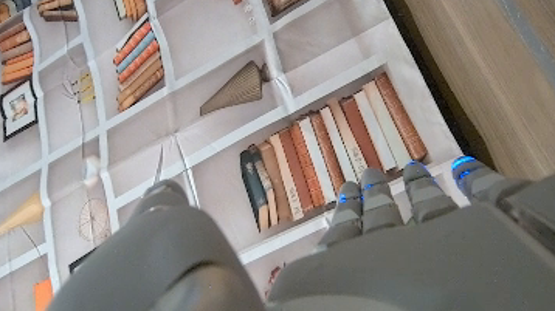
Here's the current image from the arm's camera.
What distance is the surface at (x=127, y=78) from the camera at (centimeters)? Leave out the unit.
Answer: 68.7
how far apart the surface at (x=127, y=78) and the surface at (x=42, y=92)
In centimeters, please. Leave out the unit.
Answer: 21.1
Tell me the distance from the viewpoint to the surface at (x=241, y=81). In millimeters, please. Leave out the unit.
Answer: 584
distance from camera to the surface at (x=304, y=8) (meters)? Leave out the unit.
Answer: 0.577
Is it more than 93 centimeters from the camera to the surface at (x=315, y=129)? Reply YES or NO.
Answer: NO
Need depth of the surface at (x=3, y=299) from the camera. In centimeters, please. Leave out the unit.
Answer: 65.6
